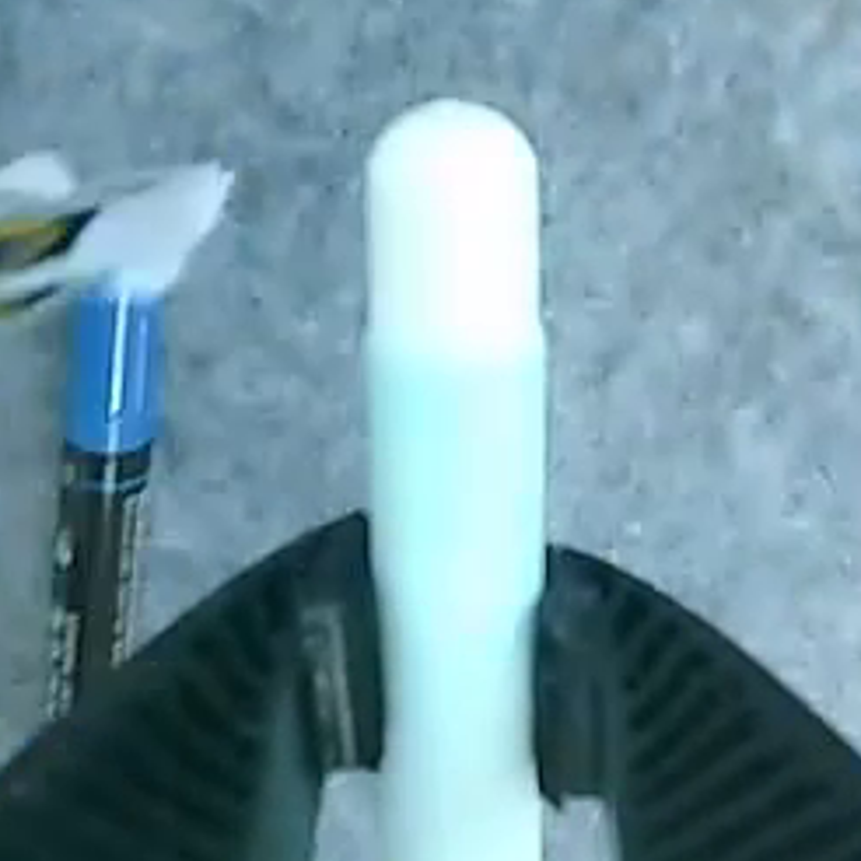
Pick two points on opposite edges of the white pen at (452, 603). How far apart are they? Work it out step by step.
Actual size ≈ 1.3 cm
Endpoints: (376, 603), (537, 603)
Apparent size = 537 - 376 = 161 px
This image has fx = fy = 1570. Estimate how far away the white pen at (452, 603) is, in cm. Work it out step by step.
Depth = focal length * actual size / apparent size = 1570 * 1.3 / 161 = 12.7 cm
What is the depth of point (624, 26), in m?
0.170
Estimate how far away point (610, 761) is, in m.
0.106
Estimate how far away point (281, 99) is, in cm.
17.4
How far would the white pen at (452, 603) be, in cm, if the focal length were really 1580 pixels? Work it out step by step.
Depth = focal length * actual size / apparent size = 1580 * 1.3 / 161 = 12.8 cm
